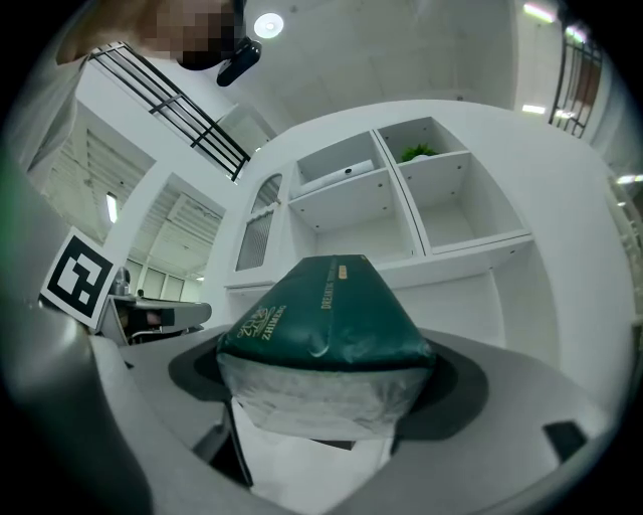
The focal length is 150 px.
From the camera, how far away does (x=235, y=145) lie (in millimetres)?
2065

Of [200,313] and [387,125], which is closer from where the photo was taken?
[200,313]

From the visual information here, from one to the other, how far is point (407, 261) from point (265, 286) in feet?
1.330

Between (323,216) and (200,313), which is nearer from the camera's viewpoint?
(200,313)

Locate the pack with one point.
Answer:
(324, 335)

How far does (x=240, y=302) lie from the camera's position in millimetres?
580

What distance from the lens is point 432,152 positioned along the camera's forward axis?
44.3 centimetres

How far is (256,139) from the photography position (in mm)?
3065

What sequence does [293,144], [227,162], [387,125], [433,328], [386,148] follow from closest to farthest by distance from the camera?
[433,328] < [386,148] < [387,125] < [293,144] < [227,162]

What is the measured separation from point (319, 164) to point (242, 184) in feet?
5.014

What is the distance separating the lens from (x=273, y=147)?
73.26 inches

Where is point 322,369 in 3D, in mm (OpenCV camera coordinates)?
(0, 56, 63)

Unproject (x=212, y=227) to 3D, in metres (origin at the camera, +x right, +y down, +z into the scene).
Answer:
(-1.906, -0.467, 2.279)

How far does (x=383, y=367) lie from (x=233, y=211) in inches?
71.70

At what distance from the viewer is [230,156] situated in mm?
2056

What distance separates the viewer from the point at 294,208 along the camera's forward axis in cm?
59.9

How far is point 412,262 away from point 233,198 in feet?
6.774

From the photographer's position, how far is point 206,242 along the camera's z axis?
270.7 cm
